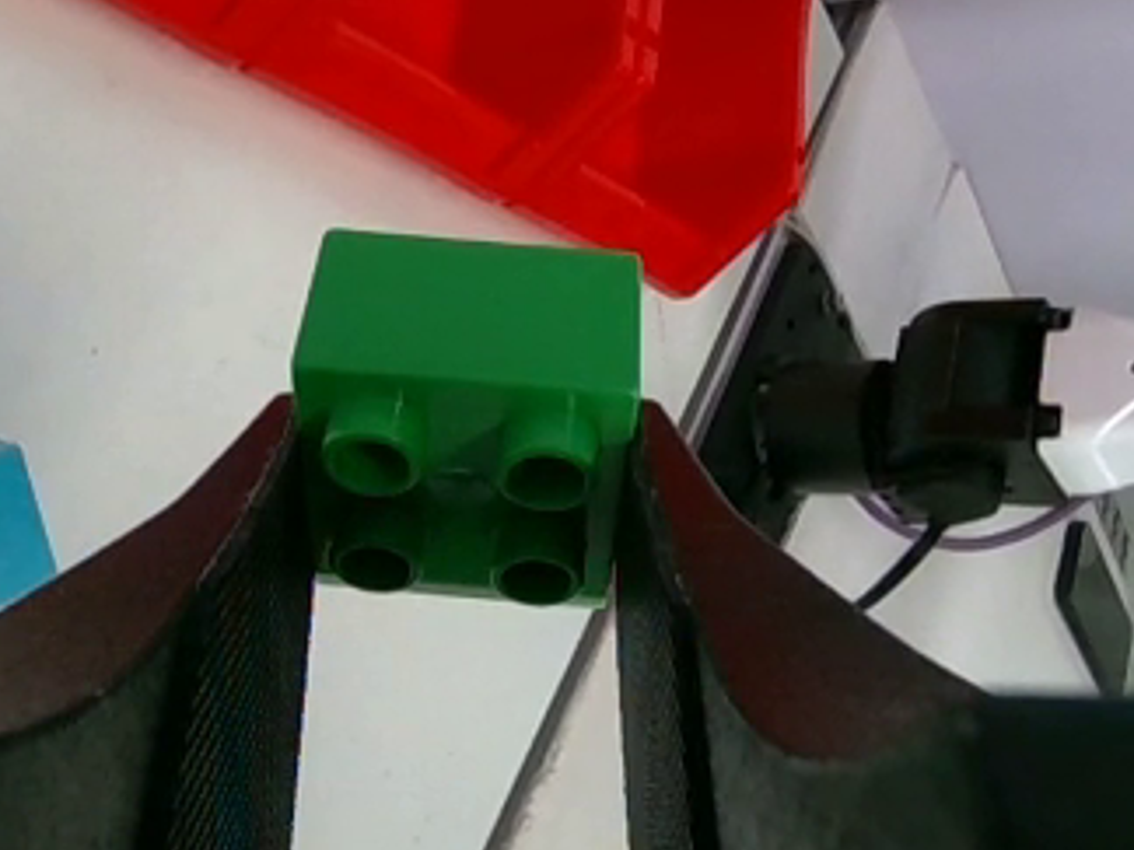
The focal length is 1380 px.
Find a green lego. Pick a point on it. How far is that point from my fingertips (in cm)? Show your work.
Where the fingertips would meet: pixel (472, 420), depth ~ 14.9 cm
Green lego: pixel (467, 414), depth ~ 12.4 cm
Forward = object depth - fingertip depth = 12.4 - 14.9 = -2.5 cm
Right of the fingertips ~ 0.0 cm
Down from the fingertips ~ -0.3 cm
Distance = sqrt(forward**2 + right**2 + down**2) = sqrt((-2.5)**2 + 0.0**2 + (-0.3)**2) = 2.5 cm
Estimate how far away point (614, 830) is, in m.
0.54
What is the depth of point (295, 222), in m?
0.44
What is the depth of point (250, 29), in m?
0.38
